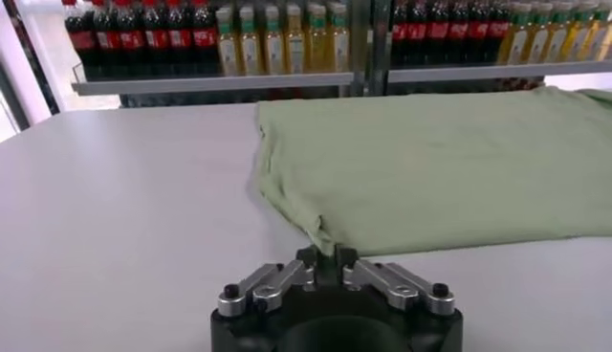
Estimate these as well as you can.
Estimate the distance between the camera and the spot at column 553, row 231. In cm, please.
26.8 cm
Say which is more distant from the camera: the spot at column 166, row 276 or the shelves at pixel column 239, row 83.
The shelves at pixel column 239, row 83
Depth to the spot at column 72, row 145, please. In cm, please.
41.8 cm
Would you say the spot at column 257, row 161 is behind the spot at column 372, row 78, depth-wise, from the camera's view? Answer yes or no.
No
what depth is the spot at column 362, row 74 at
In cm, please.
99.2 cm
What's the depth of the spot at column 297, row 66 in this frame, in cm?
102.9 cm
